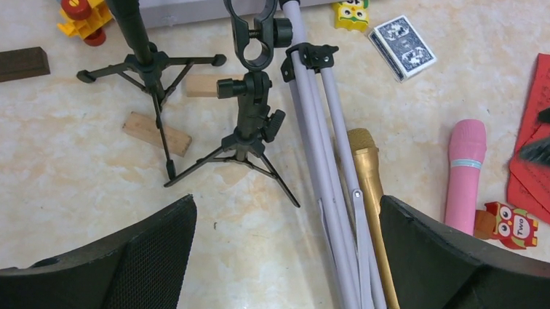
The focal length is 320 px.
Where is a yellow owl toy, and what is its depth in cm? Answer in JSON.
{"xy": [350, 9], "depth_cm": 46.2}
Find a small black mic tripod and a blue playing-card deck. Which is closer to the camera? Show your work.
Small black mic tripod: at (258, 126), depth ≈ 25.9 cm
Blue playing-card deck: at (404, 49), depth ≈ 46.1 cm
Depths: 25.9 < 46.1
Closer: small black mic tripod
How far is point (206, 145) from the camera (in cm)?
38.5
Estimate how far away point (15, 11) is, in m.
0.384
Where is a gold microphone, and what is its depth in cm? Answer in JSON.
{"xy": [365, 151], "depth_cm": 36.9}
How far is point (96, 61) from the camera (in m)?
0.387
